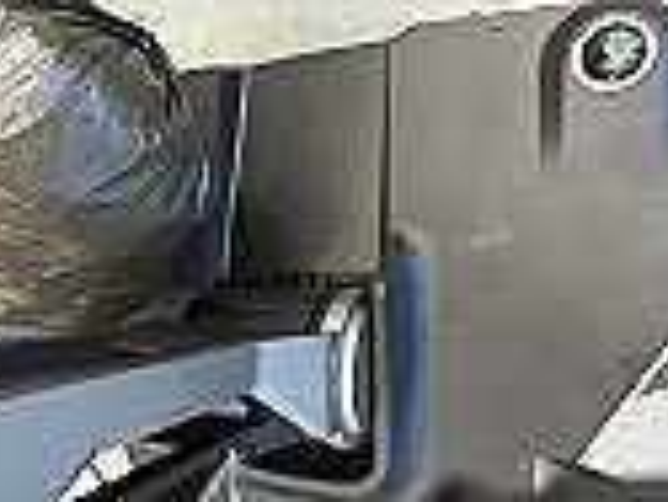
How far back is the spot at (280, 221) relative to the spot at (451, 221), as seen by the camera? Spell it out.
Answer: Ten centimetres
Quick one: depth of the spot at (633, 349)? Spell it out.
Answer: Thirty-five centimetres
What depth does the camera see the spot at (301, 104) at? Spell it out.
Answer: Fifty-one centimetres
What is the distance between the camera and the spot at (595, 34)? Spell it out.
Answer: Thirty-six centimetres
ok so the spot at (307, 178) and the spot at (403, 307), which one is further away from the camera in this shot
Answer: The spot at (307, 178)
